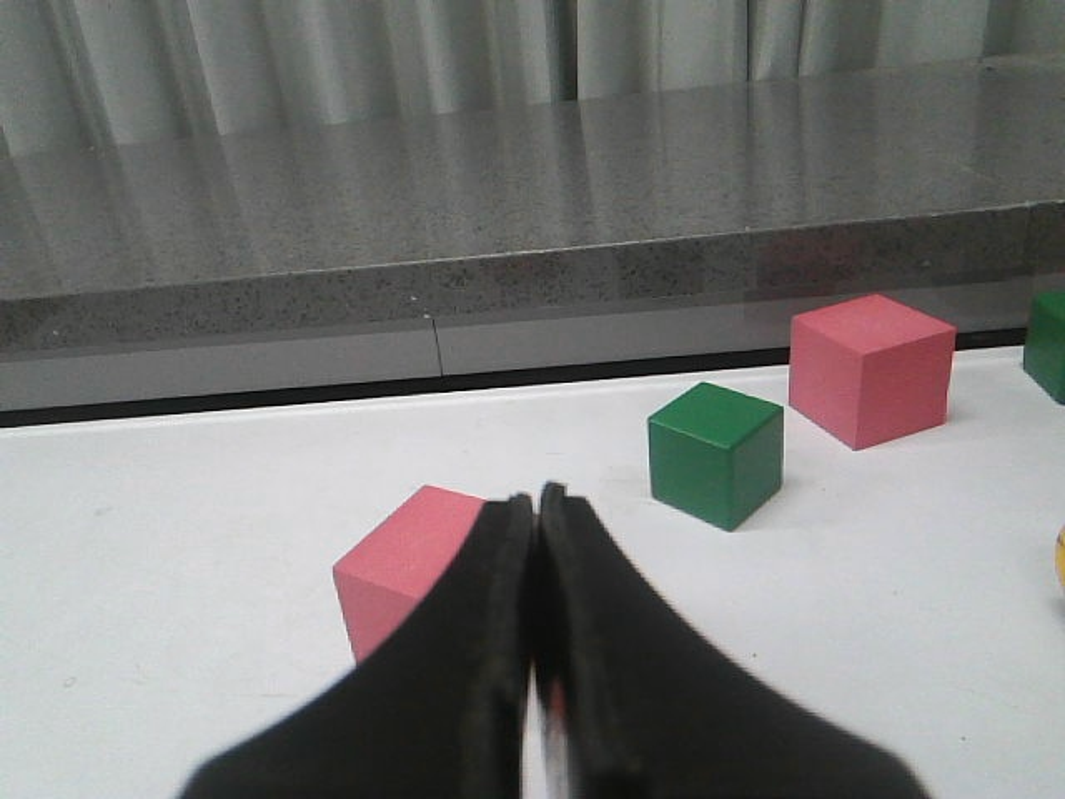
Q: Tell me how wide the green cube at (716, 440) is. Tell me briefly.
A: Side to side, the width of the green cube at (716, 440) is about 65 mm.
